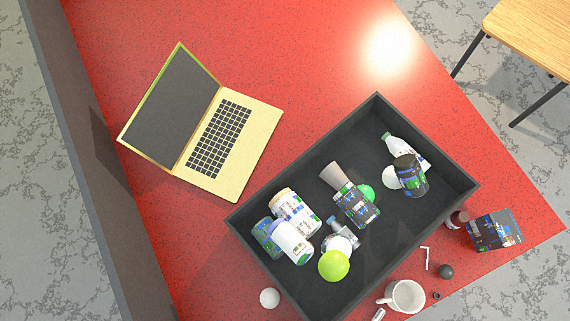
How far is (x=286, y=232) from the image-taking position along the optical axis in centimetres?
100.0

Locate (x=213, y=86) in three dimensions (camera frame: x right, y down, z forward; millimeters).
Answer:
(-242, -248, 1269)

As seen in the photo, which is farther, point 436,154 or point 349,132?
point 349,132

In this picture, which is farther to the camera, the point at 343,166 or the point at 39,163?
the point at 39,163

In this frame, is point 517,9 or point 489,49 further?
point 489,49

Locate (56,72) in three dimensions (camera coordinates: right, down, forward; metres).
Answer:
(-0.649, -0.250, 1.067)

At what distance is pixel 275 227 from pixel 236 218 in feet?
0.450

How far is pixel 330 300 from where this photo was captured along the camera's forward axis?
3.510ft

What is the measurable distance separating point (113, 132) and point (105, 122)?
51 mm

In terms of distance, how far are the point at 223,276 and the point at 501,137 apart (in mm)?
1557

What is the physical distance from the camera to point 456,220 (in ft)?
3.444

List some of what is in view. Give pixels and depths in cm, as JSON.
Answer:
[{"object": "jar", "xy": [294, 213], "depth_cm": 105.0}, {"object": "mug", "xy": [404, 297], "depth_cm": 106.2}, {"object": "bottle", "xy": [343, 231], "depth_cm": 108.8}]

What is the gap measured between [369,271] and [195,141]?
2.235ft

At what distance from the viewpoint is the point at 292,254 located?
38.50 inches

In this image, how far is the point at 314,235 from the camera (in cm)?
113.0

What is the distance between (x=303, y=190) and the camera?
1.177 meters

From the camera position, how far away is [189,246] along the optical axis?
114.1 centimetres

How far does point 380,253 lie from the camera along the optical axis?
110.4 cm
